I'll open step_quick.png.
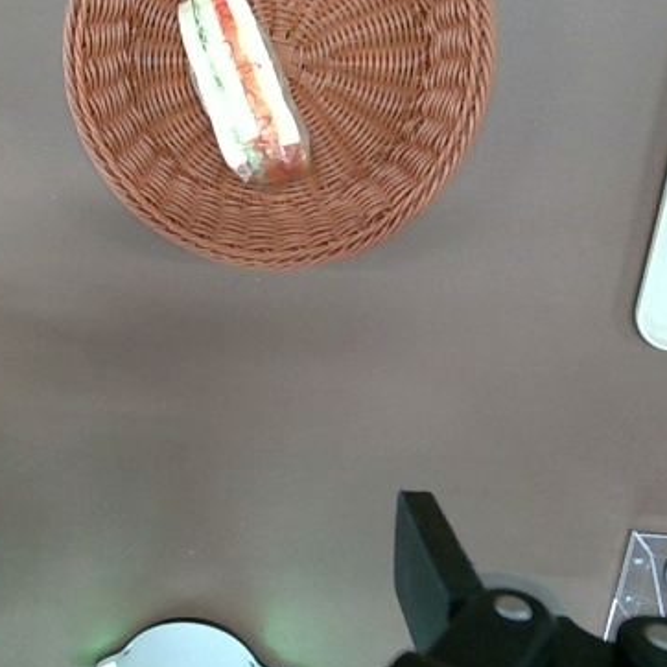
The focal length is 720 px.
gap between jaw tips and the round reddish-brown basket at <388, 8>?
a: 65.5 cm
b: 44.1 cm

b: 44.1 cm

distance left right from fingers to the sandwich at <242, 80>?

right: 1.3 cm

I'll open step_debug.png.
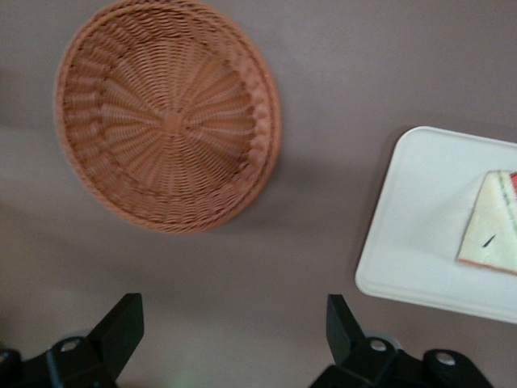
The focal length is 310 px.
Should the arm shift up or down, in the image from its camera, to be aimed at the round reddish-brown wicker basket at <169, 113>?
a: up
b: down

a: up

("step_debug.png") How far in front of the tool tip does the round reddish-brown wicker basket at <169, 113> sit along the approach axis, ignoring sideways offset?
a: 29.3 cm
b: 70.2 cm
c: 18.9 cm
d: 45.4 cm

a: 29.3 cm

